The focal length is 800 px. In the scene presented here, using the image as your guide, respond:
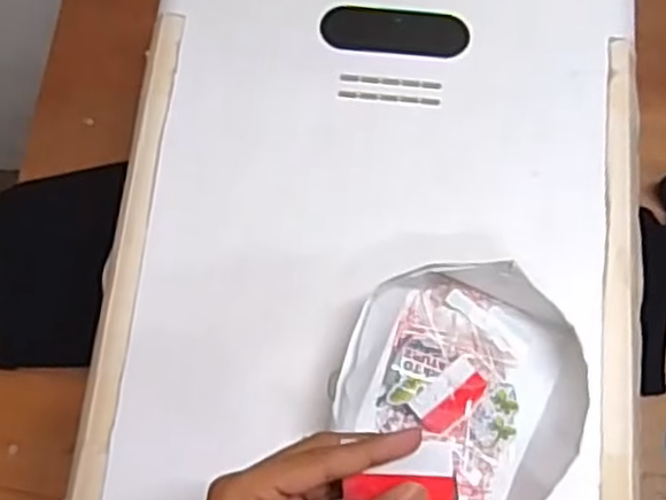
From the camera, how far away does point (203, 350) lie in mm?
589

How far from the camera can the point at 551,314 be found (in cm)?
55.2

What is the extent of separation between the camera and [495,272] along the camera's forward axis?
56.1 centimetres

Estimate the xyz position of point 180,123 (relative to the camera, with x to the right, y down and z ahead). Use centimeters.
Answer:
(-12.3, -10.2, 65.3)

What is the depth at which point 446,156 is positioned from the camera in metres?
0.65

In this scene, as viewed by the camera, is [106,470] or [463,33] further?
[463,33]

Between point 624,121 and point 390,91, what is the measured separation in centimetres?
18.9

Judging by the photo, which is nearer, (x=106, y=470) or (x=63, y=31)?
(x=106, y=470)

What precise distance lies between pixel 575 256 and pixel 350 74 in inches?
9.24

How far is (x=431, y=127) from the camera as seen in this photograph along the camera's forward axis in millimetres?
655

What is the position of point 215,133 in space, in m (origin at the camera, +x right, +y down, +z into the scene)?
(-0.095, -0.093, 0.650)

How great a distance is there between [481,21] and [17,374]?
527 millimetres

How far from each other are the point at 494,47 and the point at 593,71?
0.08 metres

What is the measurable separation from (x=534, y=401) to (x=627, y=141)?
9.02 inches

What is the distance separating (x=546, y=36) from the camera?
678 mm

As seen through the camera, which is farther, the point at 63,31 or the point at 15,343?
the point at 63,31

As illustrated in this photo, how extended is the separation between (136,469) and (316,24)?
38.8cm

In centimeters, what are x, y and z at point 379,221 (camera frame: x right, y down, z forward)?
(3.6, -2.2, 62.7)

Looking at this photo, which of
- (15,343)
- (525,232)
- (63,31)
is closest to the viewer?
(525,232)

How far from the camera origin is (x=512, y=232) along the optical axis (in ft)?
2.04

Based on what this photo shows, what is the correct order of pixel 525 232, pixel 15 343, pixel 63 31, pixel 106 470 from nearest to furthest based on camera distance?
pixel 106 470, pixel 525 232, pixel 15 343, pixel 63 31

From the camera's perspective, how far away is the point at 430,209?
632mm

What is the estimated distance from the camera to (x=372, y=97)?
0.66 m
